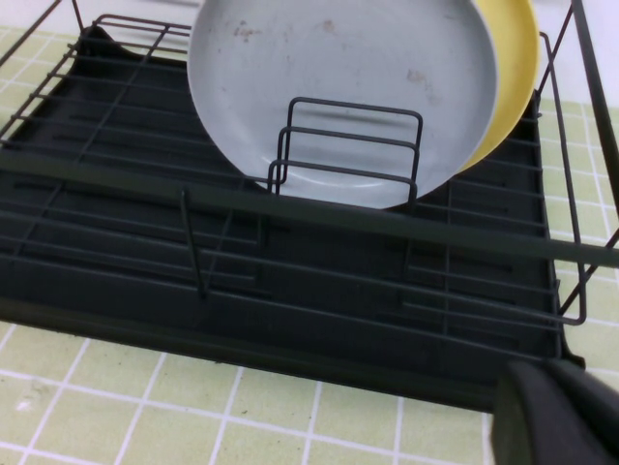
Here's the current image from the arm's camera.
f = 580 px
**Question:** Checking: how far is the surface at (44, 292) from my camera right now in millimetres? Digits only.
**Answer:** 358

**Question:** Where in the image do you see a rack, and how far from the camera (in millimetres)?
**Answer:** (289, 291), 370 mm

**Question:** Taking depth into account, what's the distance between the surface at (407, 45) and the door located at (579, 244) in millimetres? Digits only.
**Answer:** not in this picture

